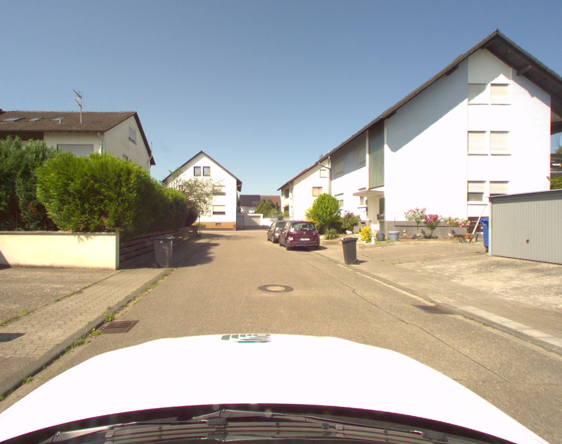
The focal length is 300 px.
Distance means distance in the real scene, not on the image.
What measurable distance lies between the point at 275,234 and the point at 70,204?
1417 centimetres

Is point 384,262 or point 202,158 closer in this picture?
point 384,262

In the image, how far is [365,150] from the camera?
72.2 ft

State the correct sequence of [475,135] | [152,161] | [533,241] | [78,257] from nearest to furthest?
[78,257] → [533,241] → [475,135] → [152,161]

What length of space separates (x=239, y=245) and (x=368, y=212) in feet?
29.4

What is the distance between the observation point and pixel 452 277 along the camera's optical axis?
351 inches

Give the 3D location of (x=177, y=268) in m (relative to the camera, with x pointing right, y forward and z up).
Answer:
(-3.40, 9.46, -1.50)

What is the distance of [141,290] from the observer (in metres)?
6.35

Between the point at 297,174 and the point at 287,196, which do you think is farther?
the point at 287,196

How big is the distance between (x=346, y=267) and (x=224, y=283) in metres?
4.99

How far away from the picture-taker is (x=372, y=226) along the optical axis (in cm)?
2027

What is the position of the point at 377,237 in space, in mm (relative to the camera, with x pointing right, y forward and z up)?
(5084, 17411, -823)

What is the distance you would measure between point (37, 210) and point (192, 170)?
34.2 meters

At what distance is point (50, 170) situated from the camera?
861 cm

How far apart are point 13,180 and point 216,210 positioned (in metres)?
34.2

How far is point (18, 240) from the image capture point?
27.1 ft

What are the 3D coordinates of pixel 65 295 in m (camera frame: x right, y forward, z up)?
(-4.39, 5.66, -1.48)

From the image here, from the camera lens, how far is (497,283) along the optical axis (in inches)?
311

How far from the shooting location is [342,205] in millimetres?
26767

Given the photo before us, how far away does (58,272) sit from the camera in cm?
790

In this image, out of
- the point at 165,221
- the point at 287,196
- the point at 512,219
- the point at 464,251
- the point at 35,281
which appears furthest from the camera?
the point at 287,196

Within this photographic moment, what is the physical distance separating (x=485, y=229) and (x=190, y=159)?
37.6m
